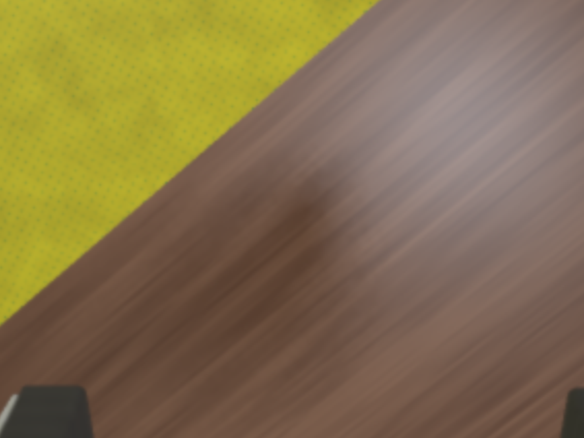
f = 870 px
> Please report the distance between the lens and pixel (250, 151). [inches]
approximately 6.7 in
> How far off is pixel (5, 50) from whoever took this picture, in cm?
approximately 105.6 cm
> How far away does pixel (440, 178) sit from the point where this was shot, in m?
approximately 0.173 m
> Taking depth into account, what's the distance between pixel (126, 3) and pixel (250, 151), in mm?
approximately 929 mm
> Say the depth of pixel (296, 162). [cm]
approximately 17.1 cm
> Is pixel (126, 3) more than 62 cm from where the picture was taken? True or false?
true
